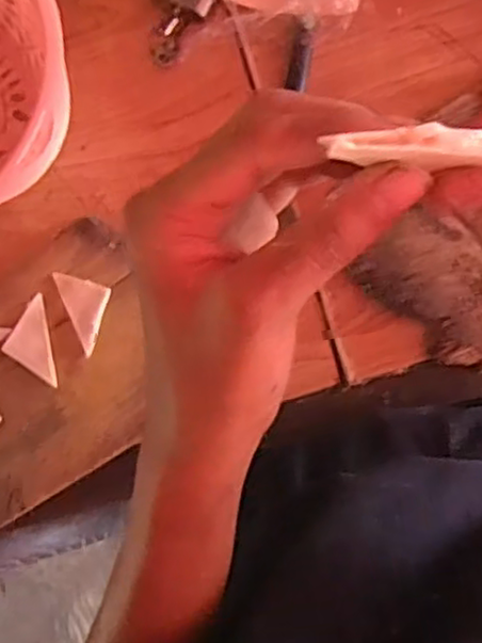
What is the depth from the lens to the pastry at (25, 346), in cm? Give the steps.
Opposite edges: (37, 293), (52, 388)
Actual size across the line of sight ≈ 7.1 cm
Size in the image = √((52 − 37)² + (388 − 293)²) = 96 px
Focal length ≈ 740 px
Depth = focal length × actual size / size in the image = 740 × 7.1 / 96 = 54.7 cm
